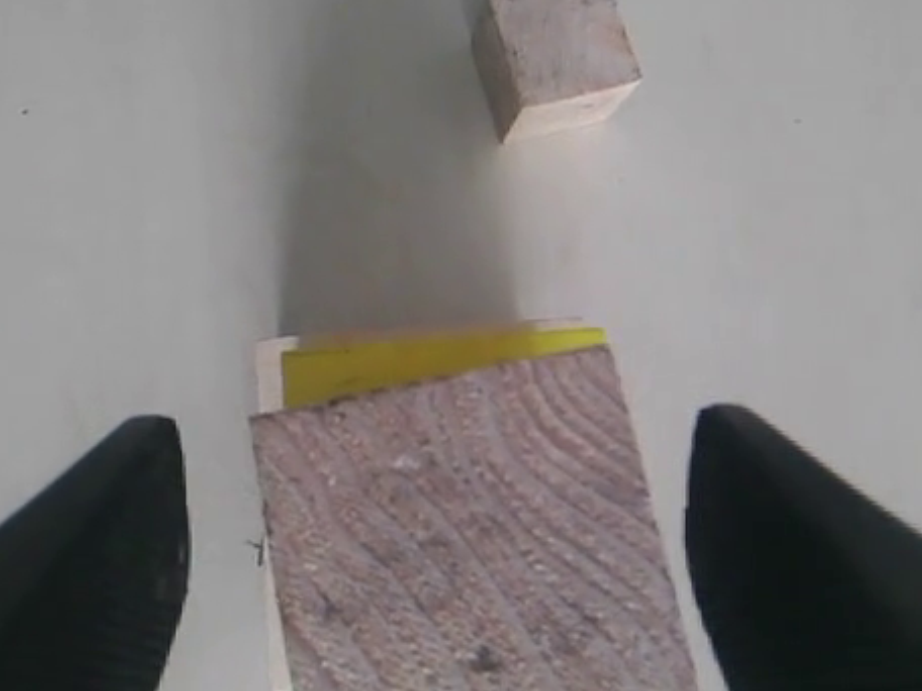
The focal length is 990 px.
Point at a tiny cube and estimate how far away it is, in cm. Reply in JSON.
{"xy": [557, 63], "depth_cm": 30.3}
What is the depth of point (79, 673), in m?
0.068
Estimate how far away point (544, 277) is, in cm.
33.0
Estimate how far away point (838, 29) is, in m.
0.359
